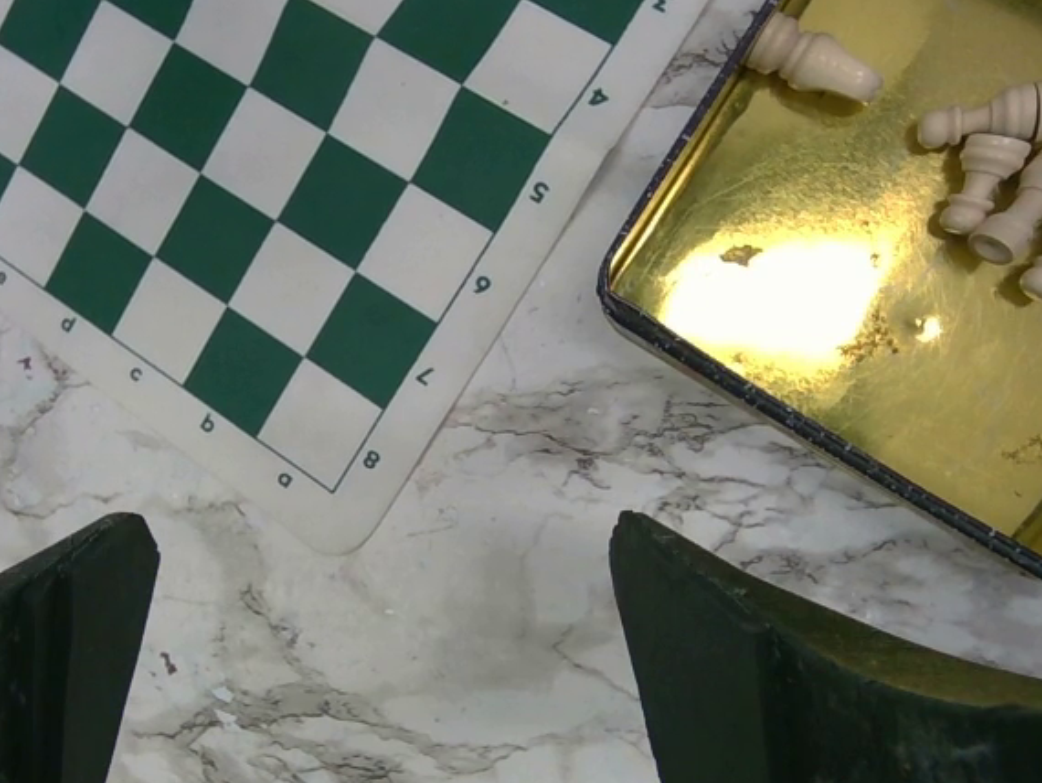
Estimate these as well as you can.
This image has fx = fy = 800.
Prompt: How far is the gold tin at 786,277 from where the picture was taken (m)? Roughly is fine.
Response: Depth: 0.25 metres.

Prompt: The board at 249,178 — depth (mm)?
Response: Around 299 millimetres.

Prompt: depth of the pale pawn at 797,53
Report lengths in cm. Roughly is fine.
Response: Looks like 24 centimetres.

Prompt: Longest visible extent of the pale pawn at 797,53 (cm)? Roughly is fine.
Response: I'd put the pale pawn at 797,53 at 4 centimetres.

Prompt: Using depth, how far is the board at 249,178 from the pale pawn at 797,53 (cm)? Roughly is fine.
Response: Best guess: 19 centimetres.

